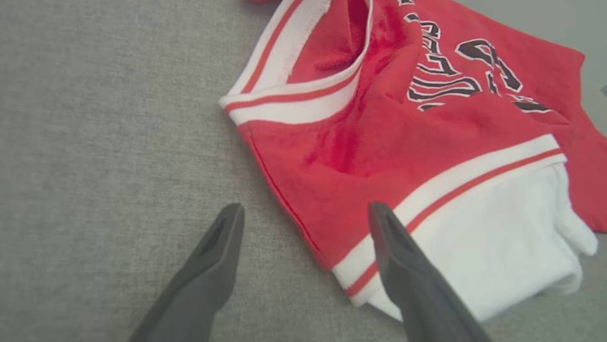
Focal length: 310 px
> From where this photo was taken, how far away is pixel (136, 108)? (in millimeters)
128 mm
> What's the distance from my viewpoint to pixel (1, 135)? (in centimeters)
10.5 cm
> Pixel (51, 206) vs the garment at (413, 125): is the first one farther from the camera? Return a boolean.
False
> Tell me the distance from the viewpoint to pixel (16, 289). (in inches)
3.4 in
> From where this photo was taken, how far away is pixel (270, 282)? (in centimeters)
11.3 cm
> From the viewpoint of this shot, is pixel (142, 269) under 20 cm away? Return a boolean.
True
